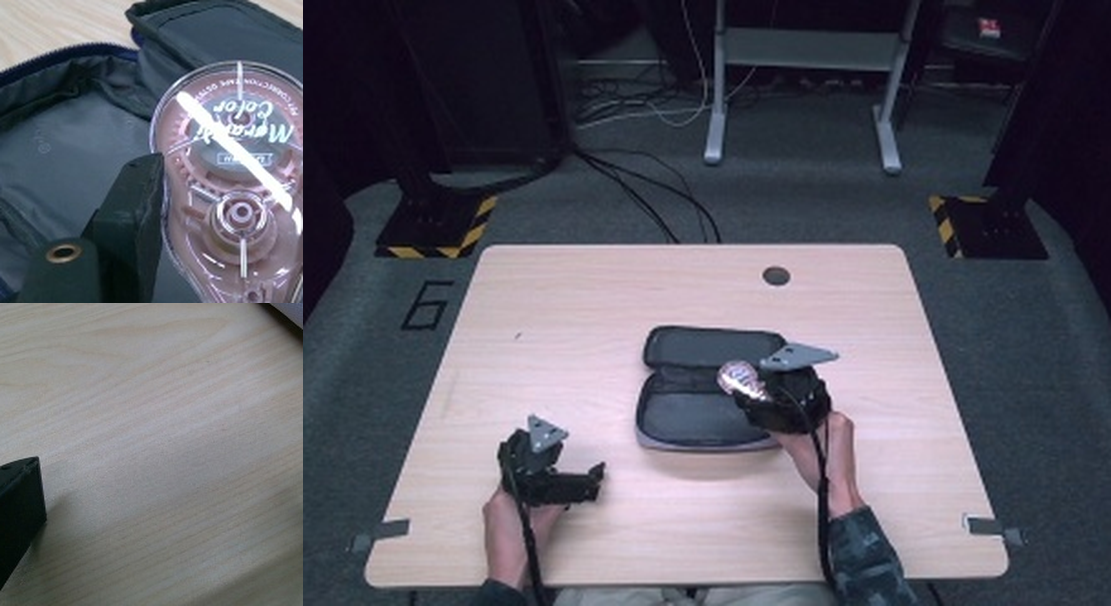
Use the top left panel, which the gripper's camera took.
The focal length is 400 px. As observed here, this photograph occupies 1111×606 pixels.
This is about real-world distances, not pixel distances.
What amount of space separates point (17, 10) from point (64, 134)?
145 millimetres

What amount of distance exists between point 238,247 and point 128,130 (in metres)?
0.159

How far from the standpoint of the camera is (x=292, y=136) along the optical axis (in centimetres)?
9.1

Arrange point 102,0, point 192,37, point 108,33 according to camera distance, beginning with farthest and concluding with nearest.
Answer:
point 102,0 → point 108,33 → point 192,37

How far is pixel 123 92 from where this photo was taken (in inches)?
9.93

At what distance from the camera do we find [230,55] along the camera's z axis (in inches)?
8.86

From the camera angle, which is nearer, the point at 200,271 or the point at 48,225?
the point at 200,271

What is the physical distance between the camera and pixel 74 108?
0.248 m

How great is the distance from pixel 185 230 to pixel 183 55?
0.148 metres

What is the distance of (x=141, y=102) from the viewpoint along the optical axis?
0.244 m

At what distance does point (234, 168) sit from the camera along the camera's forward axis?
0.090m

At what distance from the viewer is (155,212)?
0.083 meters

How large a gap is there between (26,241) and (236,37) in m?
0.167

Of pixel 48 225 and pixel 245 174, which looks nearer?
pixel 245 174

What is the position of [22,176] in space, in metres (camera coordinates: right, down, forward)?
(-0.066, 0.013, 0.220)

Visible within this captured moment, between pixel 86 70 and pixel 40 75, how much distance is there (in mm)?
28

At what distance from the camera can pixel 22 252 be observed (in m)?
0.190

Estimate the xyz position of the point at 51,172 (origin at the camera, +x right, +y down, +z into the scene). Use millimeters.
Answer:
(-52, 11, 221)

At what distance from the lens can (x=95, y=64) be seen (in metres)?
0.247

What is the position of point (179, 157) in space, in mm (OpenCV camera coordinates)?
(7, 2, 97)

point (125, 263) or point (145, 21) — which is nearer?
point (125, 263)

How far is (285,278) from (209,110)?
44 mm

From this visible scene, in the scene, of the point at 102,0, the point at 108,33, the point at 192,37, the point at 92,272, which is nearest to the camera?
the point at 92,272
